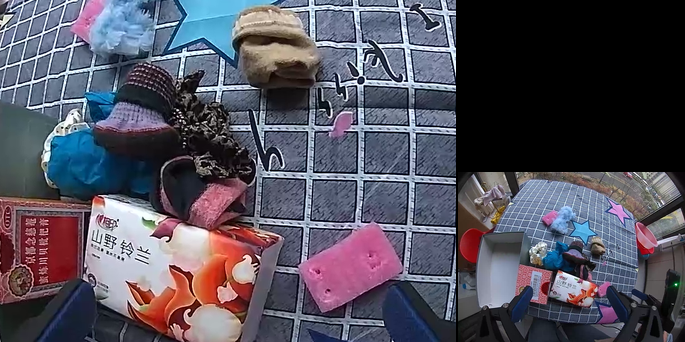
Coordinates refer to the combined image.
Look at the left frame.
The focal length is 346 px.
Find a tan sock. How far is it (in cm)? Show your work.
Position in the image: (275, 49)
Edge pixels: (233, 49), (316, 46)
Apparent size = √((316 - 233)² + (49 - 46)²) = 83 px
True size ≈ 6.6 cm
Distance from the camera = focal length · true size / apparent size = 346 · 6.6 / 83 = 27.5 cm
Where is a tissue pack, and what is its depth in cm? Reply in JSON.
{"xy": [177, 278], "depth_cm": 23.8}
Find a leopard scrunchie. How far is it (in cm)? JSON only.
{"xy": [210, 132], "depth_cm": 24.5}
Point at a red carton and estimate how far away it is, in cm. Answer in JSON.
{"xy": [20, 247], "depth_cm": 21.8}
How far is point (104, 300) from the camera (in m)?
0.264
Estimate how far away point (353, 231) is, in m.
0.261
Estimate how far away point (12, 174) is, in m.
0.318
